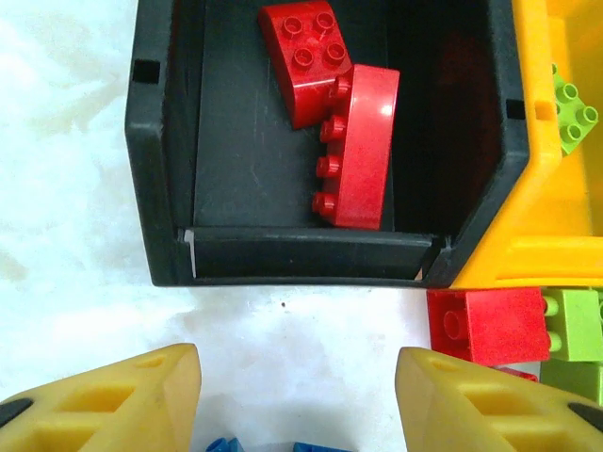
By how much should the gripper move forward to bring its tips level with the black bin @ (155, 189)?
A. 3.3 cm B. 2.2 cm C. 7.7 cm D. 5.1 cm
A.
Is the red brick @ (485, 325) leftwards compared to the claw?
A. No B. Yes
A.
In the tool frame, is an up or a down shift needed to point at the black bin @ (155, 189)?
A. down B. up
B.
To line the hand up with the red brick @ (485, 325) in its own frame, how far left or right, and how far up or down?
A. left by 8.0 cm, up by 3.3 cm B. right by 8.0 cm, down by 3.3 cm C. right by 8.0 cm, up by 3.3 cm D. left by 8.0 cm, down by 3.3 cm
B.
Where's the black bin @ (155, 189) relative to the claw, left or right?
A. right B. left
B.
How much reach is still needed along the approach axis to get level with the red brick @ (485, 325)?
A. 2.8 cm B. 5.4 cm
B.
